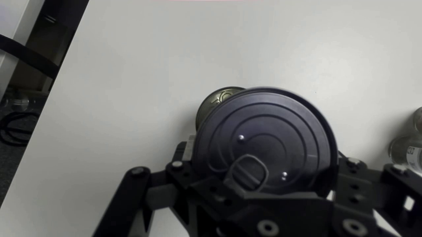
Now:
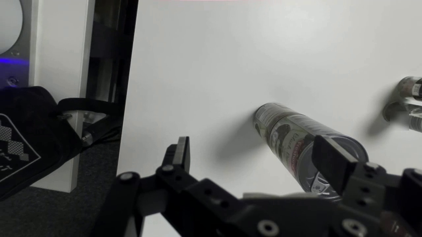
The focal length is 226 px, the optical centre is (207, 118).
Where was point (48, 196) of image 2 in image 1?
hidden
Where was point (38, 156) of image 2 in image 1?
out of view
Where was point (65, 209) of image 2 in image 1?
hidden
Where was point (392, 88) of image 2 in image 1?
[405, 117]
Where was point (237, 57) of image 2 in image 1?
[202, 35]
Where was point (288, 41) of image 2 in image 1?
[268, 28]
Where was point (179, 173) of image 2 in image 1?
on the gripper
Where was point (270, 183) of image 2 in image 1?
hidden
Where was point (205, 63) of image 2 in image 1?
[163, 35]
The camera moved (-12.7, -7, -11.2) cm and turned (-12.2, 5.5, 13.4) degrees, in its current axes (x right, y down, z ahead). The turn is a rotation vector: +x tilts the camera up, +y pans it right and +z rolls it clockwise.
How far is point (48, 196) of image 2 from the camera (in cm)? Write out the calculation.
In image 1: hidden, so can't triangulate
Estimated depth ~ 127.4 cm
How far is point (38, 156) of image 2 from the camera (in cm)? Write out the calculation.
In image 1: out of view, so can't triangulate
Estimated depth ~ 34.9 cm
